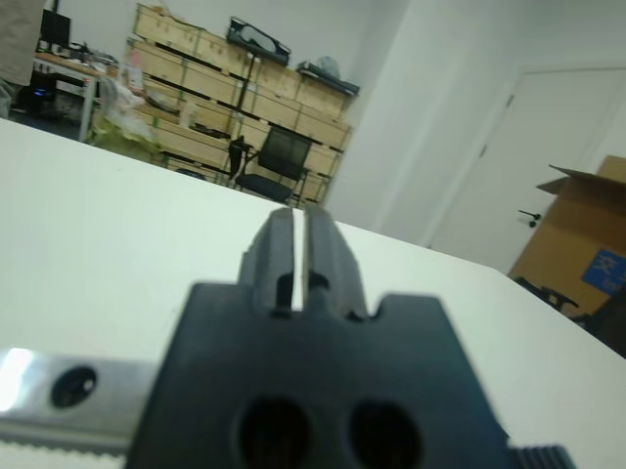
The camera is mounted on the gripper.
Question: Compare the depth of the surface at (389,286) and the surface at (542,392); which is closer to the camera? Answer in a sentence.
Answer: It looks like the surface at (542,392) is nearer.

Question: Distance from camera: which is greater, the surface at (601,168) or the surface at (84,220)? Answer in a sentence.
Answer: The surface at (601,168) is the farther one.

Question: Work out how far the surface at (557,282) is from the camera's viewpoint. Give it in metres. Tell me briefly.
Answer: Approximately 1.41 m.

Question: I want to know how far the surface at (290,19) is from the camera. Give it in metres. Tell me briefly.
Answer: Somewhere near 2.34 m.

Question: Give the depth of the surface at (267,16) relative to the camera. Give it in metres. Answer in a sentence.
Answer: I'd say 2.31 m.

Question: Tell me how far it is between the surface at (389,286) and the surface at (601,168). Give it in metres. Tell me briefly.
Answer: Roughly 1.70 m in a straight line.

